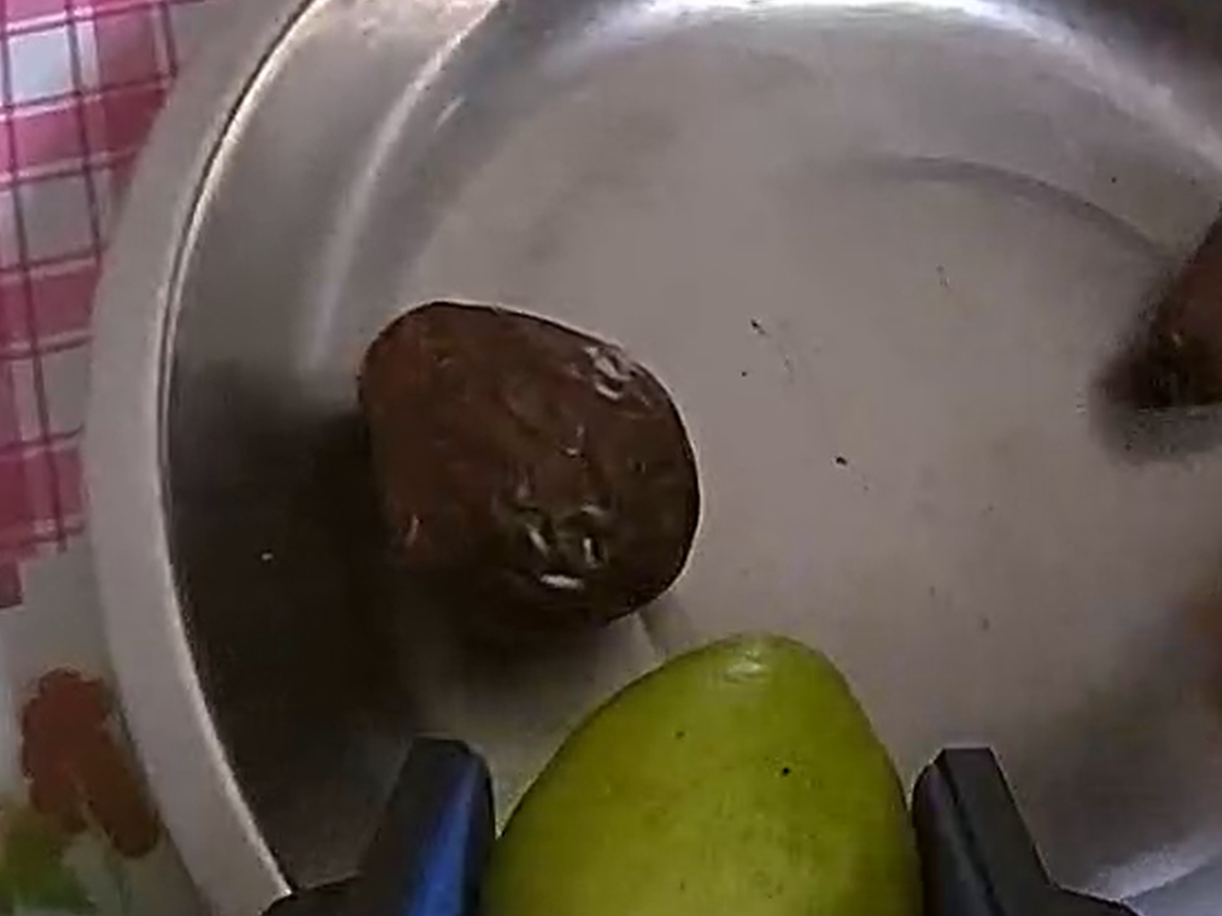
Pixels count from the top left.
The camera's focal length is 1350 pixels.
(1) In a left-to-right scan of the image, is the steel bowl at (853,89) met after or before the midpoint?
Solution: after
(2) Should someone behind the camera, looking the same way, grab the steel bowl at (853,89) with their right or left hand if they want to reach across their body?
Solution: left
